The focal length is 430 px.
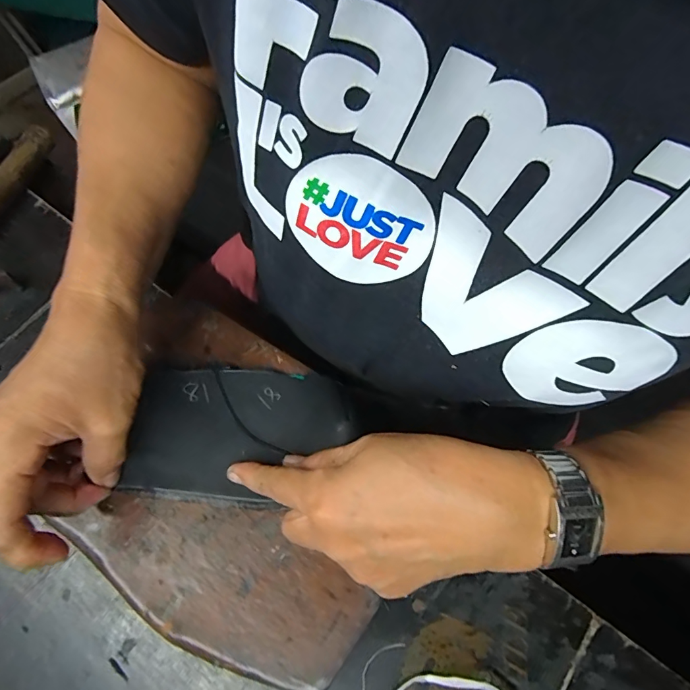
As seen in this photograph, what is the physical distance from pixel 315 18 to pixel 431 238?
9.3 centimetres

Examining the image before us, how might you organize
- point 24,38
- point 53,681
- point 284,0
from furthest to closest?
point 24,38 → point 53,681 → point 284,0

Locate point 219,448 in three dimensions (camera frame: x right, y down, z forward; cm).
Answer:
(-8.1, 6.7, 27.5)

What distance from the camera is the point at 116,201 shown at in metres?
0.254

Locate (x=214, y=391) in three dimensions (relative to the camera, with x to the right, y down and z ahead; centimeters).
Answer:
(-8.7, 3.2, 28.7)

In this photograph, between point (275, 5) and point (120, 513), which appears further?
point (120, 513)

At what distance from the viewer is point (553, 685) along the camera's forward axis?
246mm

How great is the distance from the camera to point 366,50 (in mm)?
155

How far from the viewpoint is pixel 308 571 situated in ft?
0.820

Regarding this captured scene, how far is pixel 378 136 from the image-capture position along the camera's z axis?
172 mm

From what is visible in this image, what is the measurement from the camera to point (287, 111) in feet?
0.589

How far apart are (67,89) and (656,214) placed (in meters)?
0.657

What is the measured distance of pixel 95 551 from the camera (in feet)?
0.840

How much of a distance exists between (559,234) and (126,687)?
0.326 m

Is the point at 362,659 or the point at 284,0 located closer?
the point at 284,0

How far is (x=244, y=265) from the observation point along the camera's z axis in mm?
475

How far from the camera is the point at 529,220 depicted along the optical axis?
164mm

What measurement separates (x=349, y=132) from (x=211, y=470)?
0.682ft

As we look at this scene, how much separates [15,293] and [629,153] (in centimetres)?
41.9

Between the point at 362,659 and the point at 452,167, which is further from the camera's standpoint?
the point at 362,659

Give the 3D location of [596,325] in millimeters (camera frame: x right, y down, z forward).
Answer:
(98, -7, 172)

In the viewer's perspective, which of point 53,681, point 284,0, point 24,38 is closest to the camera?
point 284,0

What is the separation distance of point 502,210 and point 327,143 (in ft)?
0.244
